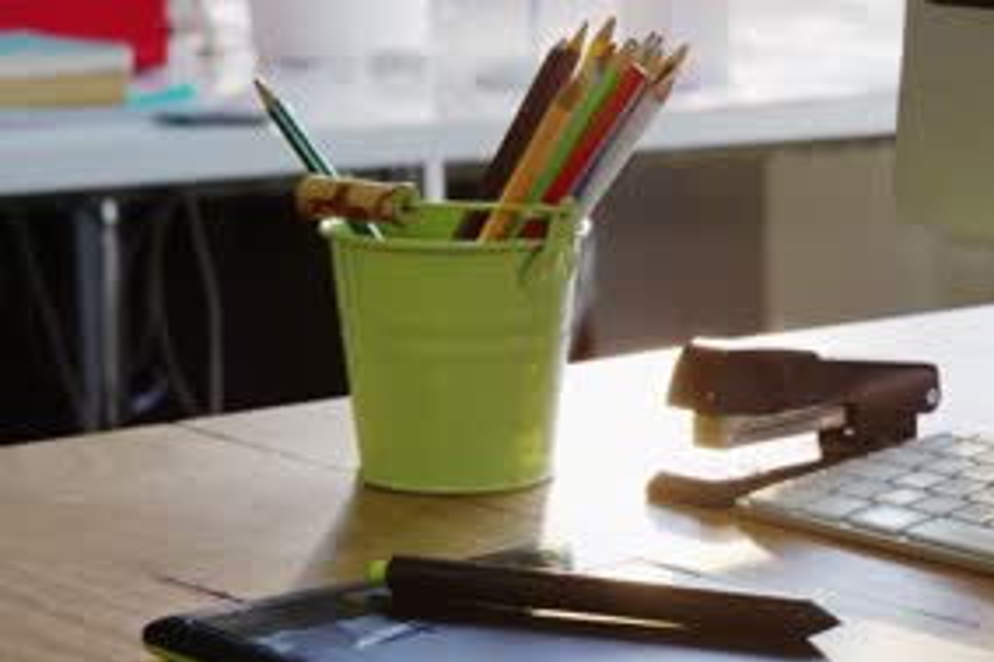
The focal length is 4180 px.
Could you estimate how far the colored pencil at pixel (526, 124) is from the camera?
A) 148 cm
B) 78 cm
A) 148 cm
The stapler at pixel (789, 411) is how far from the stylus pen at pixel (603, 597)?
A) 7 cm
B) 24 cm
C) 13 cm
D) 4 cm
B) 24 cm
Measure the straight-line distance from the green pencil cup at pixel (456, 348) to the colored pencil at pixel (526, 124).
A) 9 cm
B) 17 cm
A) 9 cm
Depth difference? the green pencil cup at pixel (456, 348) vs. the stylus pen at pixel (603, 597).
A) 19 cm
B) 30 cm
A) 19 cm
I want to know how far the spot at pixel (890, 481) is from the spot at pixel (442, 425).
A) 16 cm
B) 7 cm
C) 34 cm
A) 16 cm
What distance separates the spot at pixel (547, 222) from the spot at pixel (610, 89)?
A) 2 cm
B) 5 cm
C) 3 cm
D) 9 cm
B) 5 cm
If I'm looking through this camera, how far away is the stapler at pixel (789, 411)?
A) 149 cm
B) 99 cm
A) 149 cm
